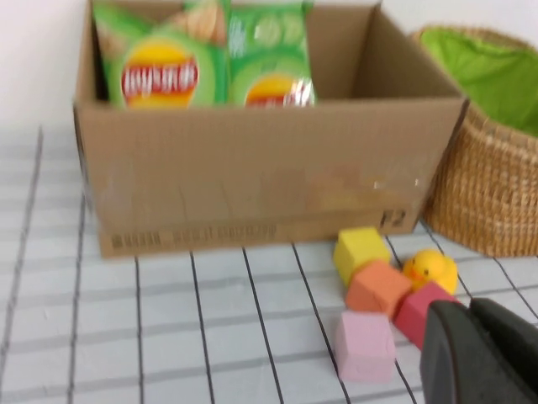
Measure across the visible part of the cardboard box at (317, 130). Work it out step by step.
Actual span ≈ 30.3 cm
Endpoints: (76, 129), (452, 132)
Span in the image = √((452 - 76)² + (132 - 129)²) = 376 px
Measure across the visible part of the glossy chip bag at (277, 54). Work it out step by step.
Actual span ≈ 8.2 cm
Endpoints: (230, 56), (308, 54)
Span in the image = √((308 - 230)² + (56 - 54)²) = 78 px
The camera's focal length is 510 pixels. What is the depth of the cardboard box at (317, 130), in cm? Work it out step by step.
Depth = focal length · actual span / span in the image = 510 · 30.3 / 376 = 41.1 cm
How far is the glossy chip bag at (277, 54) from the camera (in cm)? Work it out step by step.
Depth = focal length · actual span / span in the image = 510 · 8.2 / 78 = 53.6 cm
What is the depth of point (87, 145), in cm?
37.4
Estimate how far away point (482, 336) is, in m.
0.092
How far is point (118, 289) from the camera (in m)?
0.441
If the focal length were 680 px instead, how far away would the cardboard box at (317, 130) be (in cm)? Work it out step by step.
Depth = focal length · actual span / span in the image = 680 · 30.3 / 376 = 54.8 cm
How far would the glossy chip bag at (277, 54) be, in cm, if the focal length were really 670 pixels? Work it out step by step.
Depth = focal length · actual span / span in the image = 670 · 8.2 / 78 = 70.4 cm
